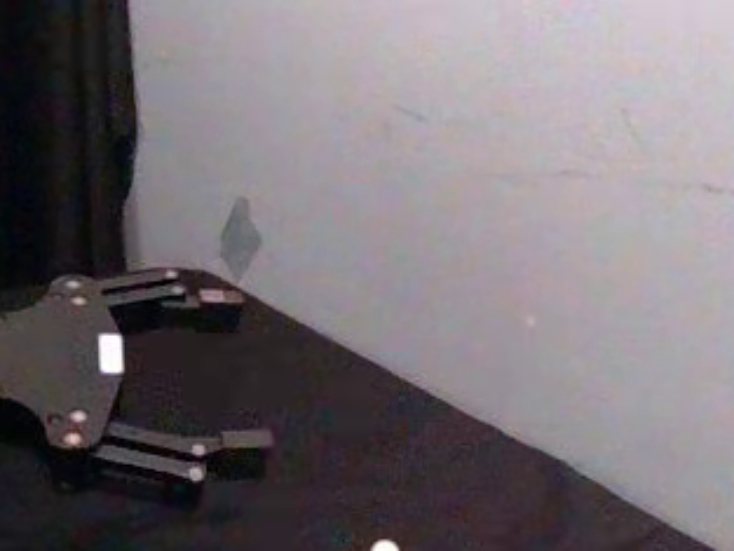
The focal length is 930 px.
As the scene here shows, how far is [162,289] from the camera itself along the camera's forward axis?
37.3cm

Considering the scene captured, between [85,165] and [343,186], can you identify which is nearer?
[343,186]

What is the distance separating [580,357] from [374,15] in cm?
26.9

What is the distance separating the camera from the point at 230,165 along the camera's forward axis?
2.638 feet

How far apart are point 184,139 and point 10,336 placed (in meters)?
0.558

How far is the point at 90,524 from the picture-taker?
458mm

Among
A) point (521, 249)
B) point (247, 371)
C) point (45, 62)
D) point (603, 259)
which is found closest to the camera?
point (603, 259)

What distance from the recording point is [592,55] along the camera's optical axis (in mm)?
494

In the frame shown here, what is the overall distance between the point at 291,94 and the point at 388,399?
0.838 feet

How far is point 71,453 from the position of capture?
297 mm

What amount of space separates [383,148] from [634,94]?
0.670 feet

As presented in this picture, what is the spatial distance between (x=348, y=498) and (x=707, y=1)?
30.6 centimetres

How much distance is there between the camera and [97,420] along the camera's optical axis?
306 mm

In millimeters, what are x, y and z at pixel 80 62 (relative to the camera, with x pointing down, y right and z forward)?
(-209, -281, 899)

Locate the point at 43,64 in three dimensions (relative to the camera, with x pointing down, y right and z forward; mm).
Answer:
(-207, -317, 895)

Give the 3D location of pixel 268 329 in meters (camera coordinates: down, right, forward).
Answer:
(0.043, -0.079, 0.730)

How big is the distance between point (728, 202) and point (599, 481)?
18.0cm

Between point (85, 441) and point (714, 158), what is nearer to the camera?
point (85, 441)

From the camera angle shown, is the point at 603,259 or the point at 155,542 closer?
the point at 155,542

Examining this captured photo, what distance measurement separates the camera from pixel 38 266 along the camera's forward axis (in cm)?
96.2

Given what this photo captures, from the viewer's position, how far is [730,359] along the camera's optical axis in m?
0.458

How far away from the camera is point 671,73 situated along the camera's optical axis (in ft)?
1.510

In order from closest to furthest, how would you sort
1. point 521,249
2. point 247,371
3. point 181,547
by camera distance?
point 181,547
point 521,249
point 247,371
